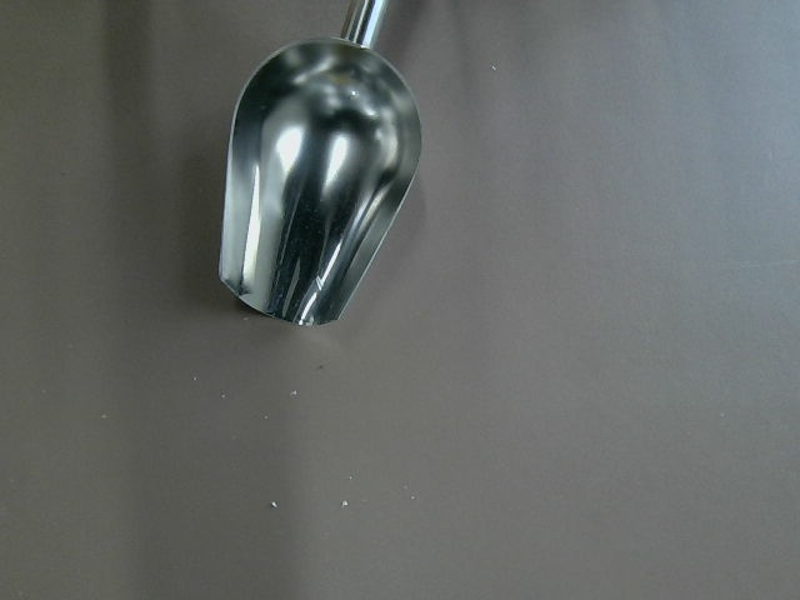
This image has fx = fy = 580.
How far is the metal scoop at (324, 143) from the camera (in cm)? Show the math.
Actual size ≈ 14.6 cm
Edge pixels: (310, 323), (333, 38)
Apparent size = √((333 − 310)² + (323 − 38)²) = 286 px
Distance = focal length × actual size ÷ apparent size = 580 × 14.6 ÷ 286 = 29.6 cm
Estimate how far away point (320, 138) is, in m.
0.306
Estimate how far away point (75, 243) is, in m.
0.327
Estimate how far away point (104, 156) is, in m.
0.329
